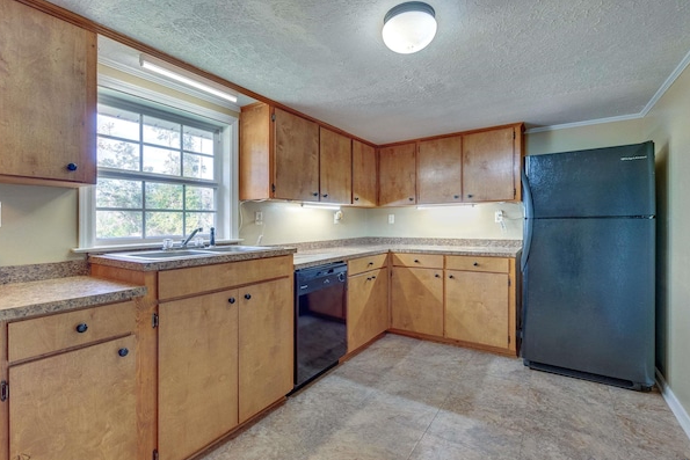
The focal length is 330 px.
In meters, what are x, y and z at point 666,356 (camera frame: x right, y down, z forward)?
(2.25, 0.88, 2.38)

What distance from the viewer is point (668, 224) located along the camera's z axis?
2.35 m

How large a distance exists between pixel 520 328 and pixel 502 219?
43.6 inches

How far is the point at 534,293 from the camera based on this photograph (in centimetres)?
280

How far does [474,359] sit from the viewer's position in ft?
9.86

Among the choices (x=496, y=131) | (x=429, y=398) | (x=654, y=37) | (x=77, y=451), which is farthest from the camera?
(x=496, y=131)

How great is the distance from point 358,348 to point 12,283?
8.19ft

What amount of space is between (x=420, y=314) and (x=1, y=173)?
10.6ft

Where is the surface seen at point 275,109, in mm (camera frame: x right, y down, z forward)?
(-558, -966, 2628)

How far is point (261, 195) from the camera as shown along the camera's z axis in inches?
103

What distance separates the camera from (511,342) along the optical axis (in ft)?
9.94

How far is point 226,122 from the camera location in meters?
2.63

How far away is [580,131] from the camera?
3228mm

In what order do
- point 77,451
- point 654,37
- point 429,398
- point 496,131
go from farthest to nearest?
point 496,131, point 429,398, point 654,37, point 77,451

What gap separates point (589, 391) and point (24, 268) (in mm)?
3599

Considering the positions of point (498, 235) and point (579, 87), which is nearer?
point (579, 87)

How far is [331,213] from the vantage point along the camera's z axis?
12.4 feet

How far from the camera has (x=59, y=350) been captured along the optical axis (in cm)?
124

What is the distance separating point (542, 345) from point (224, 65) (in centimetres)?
315

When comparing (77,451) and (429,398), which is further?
(429,398)

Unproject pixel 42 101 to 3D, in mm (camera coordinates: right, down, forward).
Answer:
(-1322, -563, 1418)

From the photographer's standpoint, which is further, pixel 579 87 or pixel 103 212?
pixel 579 87

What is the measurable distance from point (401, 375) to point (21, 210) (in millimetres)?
2631
